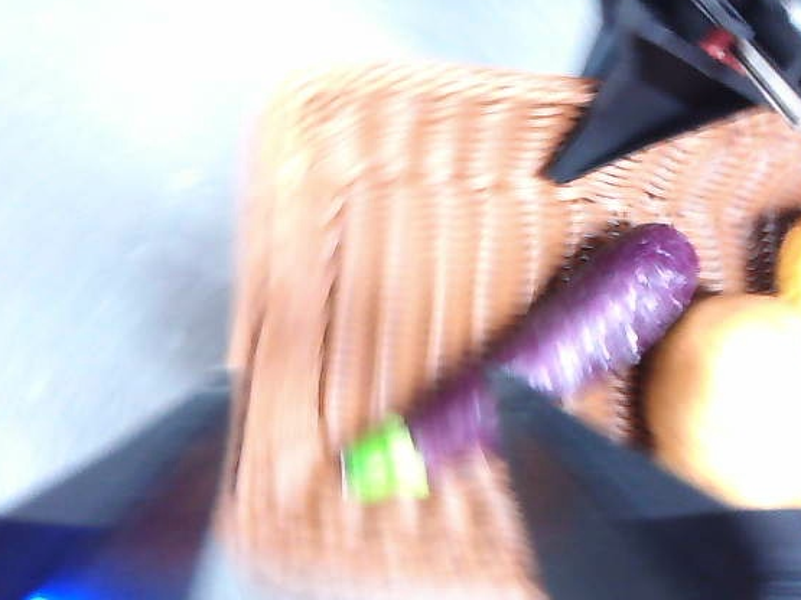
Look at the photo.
- With depth held fixed, what translation aligns the gripper with the potato at pixel 729,400? No need to be exact.
- Right by 6 inches, down by 3 inches
- What is the distance that the fingertips are from the eggplant at pixel 585,326? No need to be exact.
- 6 inches
- How far ahead of the fingertips, along the approach axis, is the potato at pixel 729,400? No need to be exact.
- 5 inches
